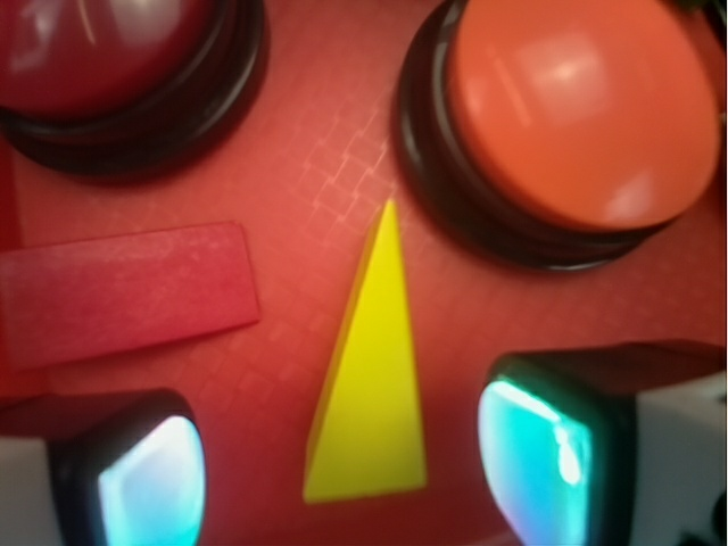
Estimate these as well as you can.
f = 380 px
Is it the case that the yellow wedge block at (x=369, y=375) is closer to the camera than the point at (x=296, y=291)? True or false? True.
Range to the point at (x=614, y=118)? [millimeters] 77 mm.
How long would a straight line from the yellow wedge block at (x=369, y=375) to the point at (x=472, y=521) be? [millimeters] 66 mm.
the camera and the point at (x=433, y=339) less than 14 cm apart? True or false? True.
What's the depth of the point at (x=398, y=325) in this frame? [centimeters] 7.5 cm.
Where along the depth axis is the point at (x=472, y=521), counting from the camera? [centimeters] 10.4 cm.
